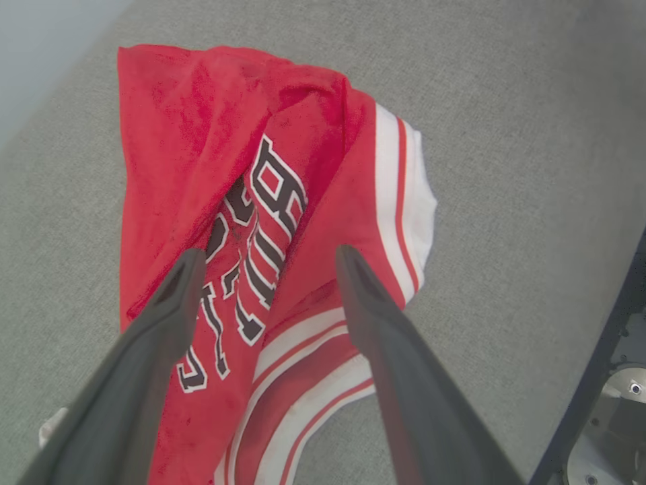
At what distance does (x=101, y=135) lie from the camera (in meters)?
0.268

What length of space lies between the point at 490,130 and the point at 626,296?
148 mm

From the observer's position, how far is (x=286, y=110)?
0.611ft

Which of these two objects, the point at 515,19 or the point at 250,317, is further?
the point at 515,19

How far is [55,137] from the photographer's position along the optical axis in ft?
0.909

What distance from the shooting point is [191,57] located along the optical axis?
245 mm

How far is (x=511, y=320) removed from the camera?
235 millimetres

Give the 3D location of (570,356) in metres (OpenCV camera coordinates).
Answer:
(0.162, 0.075, 0.232)

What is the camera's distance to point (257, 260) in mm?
174

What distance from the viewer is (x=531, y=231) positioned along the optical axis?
24.7cm

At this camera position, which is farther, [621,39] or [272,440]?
[621,39]

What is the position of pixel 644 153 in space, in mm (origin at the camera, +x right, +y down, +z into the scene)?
(249, -69, 269)

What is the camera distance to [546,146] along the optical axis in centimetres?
26.0

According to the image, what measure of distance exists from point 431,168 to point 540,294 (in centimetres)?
11.4

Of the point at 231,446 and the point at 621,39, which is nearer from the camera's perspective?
the point at 231,446

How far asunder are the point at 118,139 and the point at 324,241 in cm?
21.5

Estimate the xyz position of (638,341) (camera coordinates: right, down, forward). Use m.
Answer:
(0.207, 0.065, 0.230)

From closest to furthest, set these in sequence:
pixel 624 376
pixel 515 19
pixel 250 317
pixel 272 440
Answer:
pixel 250 317 < pixel 272 440 < pixel 624 376 < pixel 515 19

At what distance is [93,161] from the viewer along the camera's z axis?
0.261 metres

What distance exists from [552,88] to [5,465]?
0.499m

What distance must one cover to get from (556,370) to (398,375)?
21.7cm

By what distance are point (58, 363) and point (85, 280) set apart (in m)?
0.062

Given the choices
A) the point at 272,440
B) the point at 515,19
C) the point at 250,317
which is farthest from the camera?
the point at 515,19
